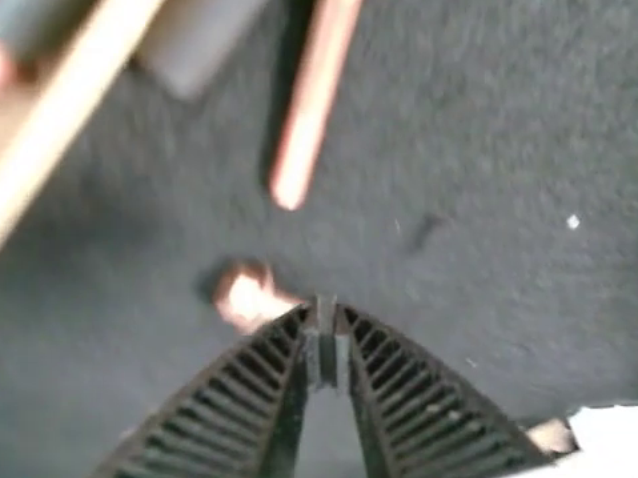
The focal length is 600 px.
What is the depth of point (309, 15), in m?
0.148
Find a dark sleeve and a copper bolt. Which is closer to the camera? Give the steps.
Dark sleeve: at (216, 7), depth: about 13.1 cm
Copper bolt: at (249, 298), depth: about 18.7 cm
Depths: 13.1 < 18.7
Answer: dark sleeve
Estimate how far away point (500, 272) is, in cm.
20.0
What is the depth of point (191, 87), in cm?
14.1
